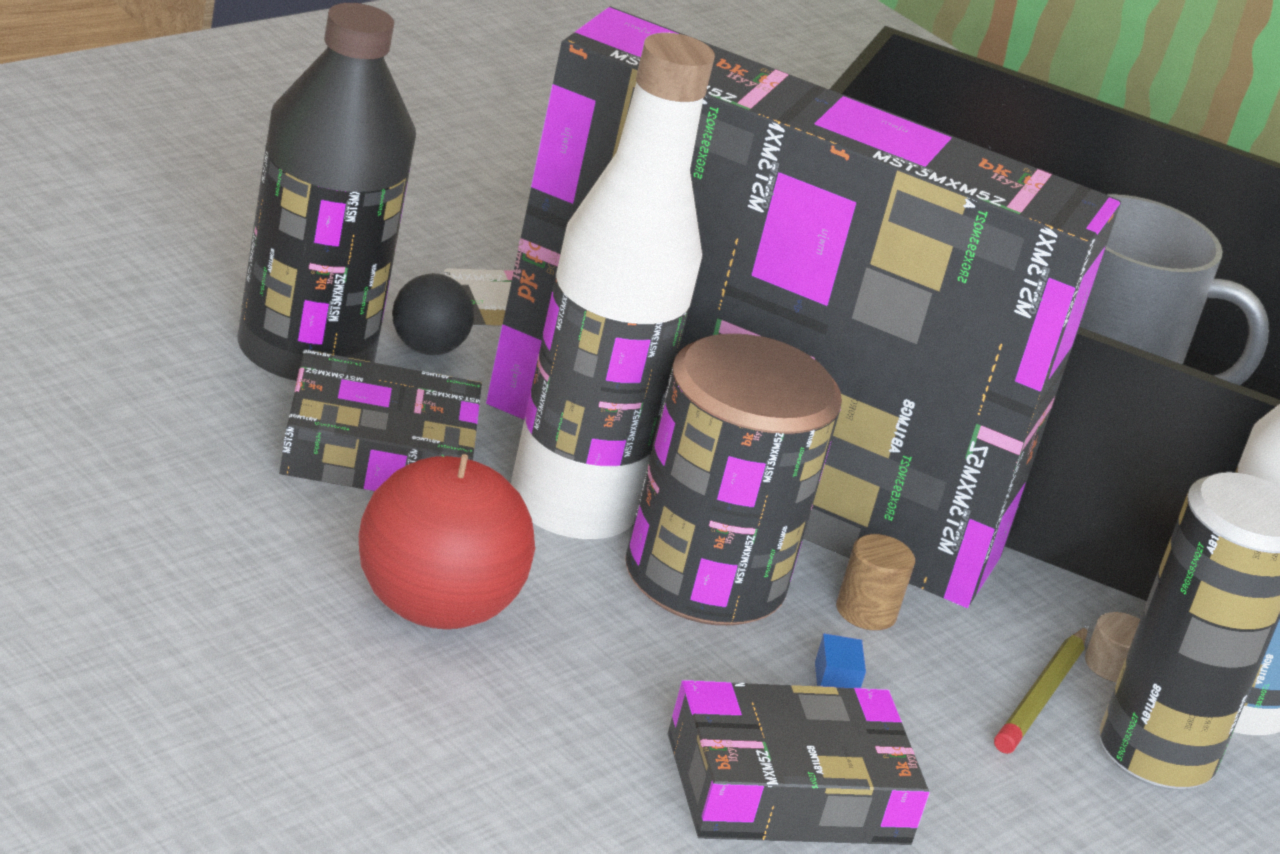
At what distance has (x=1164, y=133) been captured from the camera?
1469 mm

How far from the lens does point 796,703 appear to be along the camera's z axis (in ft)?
3.718

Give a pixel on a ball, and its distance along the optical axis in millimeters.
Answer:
(433, 314), 1331 millimeters

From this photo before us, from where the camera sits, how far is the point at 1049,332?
1.192 meters

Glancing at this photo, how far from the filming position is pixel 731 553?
1.193 meters

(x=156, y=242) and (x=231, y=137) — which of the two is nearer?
(x=156, y=242)

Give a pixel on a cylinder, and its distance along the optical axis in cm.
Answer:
(1111,644), 123.6 cm

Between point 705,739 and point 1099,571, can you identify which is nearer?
point 705,739

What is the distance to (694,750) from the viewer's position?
1.108 meters

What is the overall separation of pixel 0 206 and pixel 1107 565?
22.58 inches

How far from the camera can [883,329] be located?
1224mm

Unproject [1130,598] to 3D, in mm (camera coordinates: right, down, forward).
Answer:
(230, 80, 1304)

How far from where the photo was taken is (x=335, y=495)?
1.242 m

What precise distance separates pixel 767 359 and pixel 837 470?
0.089 metres

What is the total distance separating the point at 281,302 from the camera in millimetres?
1294

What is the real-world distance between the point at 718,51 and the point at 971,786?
347 millimetres

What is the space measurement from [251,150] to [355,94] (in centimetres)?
25.8

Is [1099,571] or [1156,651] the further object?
[1099,571]

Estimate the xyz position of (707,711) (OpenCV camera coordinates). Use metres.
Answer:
(0.027, 0.114, 1.117)
